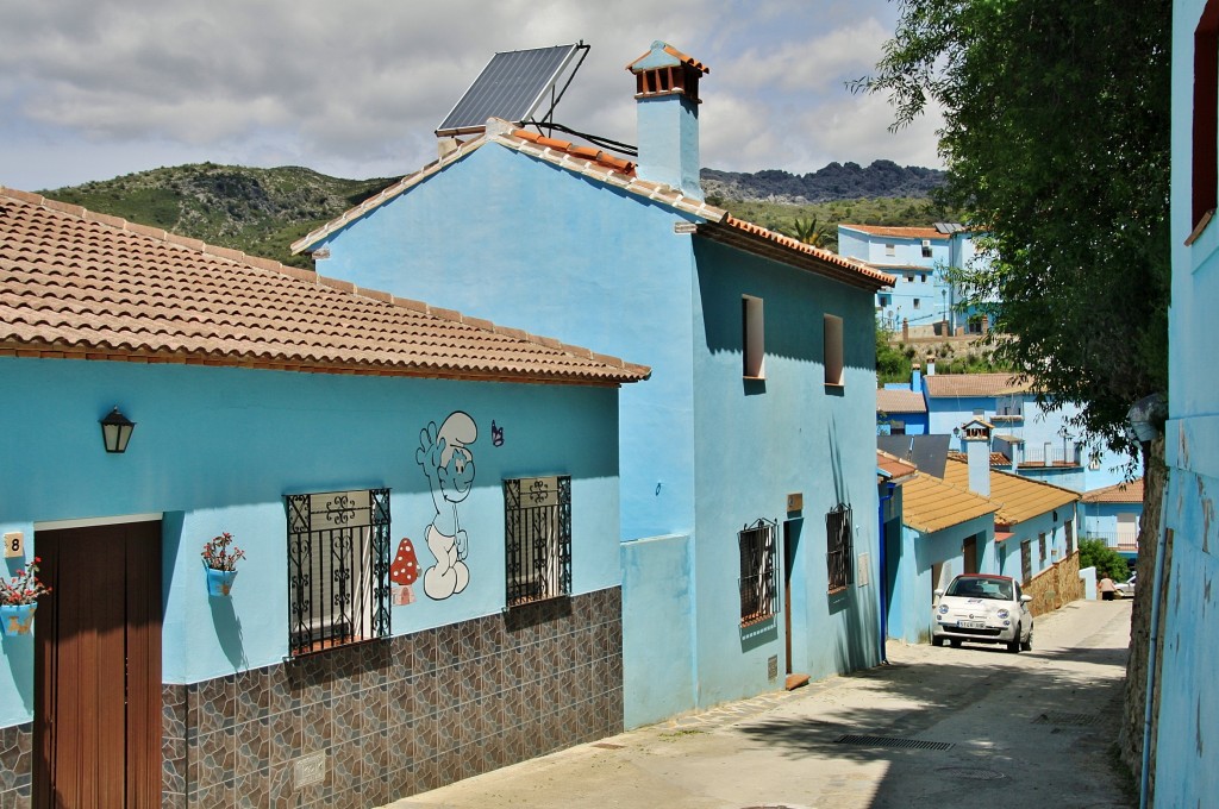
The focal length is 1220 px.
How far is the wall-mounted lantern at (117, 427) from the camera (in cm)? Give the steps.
Opposite edges: (116, 406), (116, 453)
Real span ≈ 28.9 cm
Apparent span = 453 - 406 = 47 px
Depth = focal length × real span / apparent span = 1220 × 28.9 / 47 = 750.2 cm
